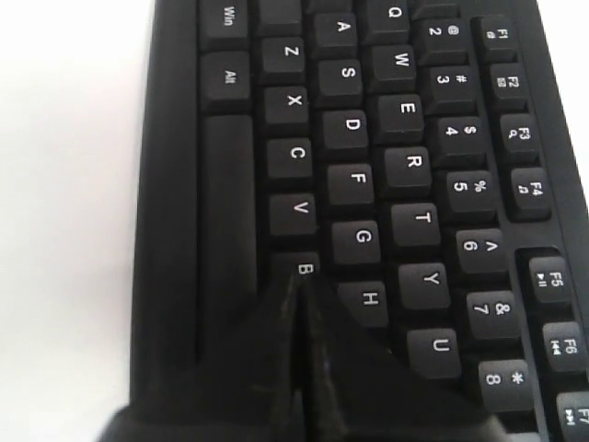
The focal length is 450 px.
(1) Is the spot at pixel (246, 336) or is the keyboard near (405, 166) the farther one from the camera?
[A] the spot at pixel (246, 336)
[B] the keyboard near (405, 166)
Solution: [B] the keyboard near (405, 166)
